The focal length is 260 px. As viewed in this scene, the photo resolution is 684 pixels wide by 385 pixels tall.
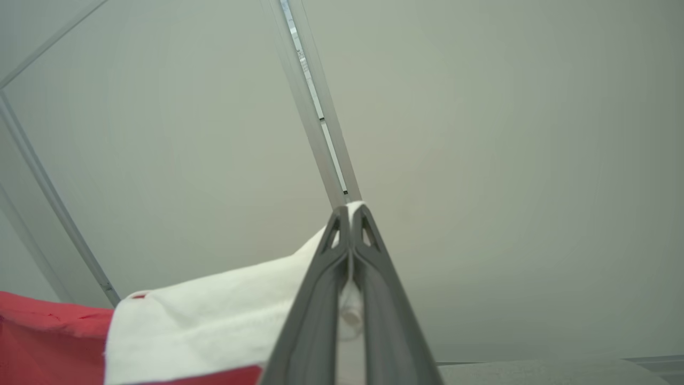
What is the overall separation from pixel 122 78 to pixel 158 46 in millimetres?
149

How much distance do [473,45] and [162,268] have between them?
1045 millimetres

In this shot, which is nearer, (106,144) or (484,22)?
(484,22)

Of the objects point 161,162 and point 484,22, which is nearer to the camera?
point 484,22

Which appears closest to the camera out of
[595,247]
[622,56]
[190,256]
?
[622,56]

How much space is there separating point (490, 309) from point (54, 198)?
1.40 meters

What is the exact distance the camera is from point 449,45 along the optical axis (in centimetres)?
49.2

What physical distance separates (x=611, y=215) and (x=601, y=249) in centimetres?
7.6

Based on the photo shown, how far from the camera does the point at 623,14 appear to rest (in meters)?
0.41

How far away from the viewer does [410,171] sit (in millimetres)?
585

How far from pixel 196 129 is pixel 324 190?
14.41 inches

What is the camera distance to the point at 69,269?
3.054 ft

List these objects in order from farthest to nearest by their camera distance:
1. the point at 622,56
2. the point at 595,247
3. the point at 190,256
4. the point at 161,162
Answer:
the point at 190,256
the point at 161,162
the point at 595,247
the point at 622,56

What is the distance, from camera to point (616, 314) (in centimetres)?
55.7

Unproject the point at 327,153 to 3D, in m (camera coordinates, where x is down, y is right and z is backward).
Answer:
(-0.089, -0.031, -0.618)

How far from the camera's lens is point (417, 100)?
0.54 meters

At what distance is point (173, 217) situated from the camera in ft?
2.55

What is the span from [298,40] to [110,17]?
508 millimetres

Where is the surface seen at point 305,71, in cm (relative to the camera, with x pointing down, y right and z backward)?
(-26.2, -7.8, -57.2)

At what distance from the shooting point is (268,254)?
0.74 metres

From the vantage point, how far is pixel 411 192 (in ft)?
1.97

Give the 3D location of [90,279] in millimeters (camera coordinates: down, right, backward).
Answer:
(323, -925, -933)
